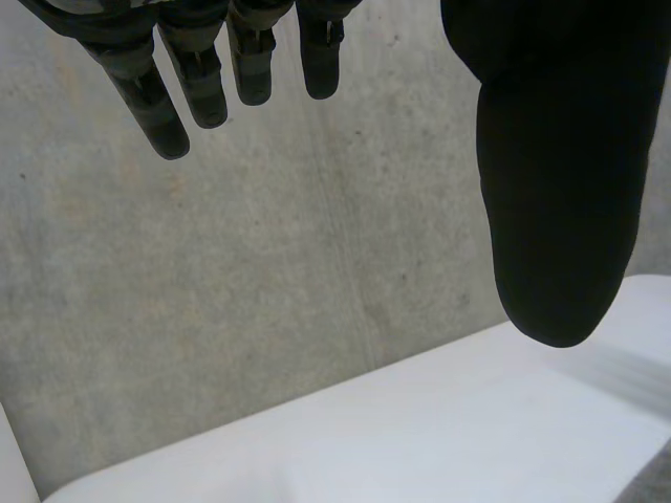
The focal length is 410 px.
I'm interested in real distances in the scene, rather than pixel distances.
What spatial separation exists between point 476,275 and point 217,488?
1.887 feet

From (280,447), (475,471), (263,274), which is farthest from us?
(263,274)

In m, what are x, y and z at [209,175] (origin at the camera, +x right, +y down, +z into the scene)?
(-0.204, -0.128, 0.660)

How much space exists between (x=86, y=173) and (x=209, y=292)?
0.256 meters

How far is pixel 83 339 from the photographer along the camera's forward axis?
0.629 metres

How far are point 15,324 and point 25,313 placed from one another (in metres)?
0.021

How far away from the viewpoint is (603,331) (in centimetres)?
68.2

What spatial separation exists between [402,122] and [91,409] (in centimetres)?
70.3

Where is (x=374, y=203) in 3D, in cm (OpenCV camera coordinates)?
(6.9, -9.2, 73.9)

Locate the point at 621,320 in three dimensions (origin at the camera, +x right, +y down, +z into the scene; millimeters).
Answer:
(492, 113, 705)

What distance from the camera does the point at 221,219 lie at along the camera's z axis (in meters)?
0.670

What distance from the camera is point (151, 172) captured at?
636 mm

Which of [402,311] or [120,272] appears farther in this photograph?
[402,311]

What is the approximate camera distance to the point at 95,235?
2.042 ft

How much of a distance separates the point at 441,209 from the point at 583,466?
47.5 cm

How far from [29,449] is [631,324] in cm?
97.9

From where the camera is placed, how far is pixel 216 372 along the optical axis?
687mm

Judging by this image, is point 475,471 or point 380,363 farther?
point 380,363

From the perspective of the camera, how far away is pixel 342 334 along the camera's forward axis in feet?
2.436

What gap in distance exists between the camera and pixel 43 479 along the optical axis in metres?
0.630

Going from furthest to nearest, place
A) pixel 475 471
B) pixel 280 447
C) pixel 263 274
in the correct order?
pixel 263 274 → pixel 280 447 → pixel 475 471

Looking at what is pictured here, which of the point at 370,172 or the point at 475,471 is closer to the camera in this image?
the point at 475,471

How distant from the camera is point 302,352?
0.725 m
